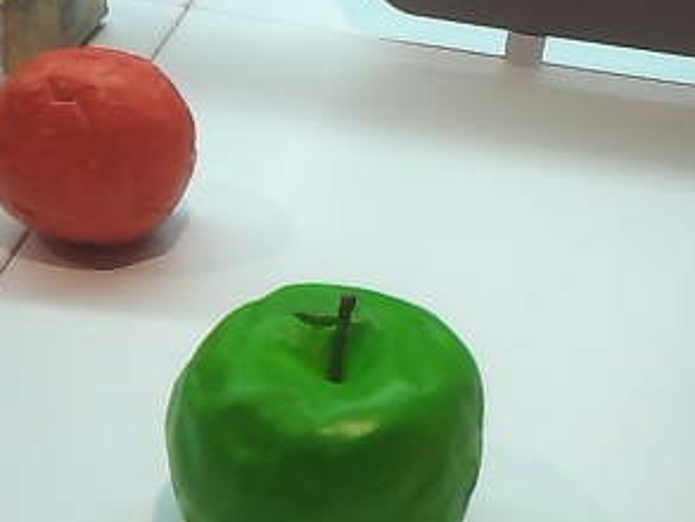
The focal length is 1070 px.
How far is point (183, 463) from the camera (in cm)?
25.6
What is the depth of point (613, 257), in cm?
46.8
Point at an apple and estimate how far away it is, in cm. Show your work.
Location: (328, 440)
Edges: (167, 428), (480, 468)
Apparent size = √((480 − 167)² + (468 − 428)²) = 316 px
Actual size ≈ 7.7 cm
Distance = focal length × actual size ÷ apparent size = 1070 × 7.7 ÷ 316 = 26.1 cm
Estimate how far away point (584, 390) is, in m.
0.383
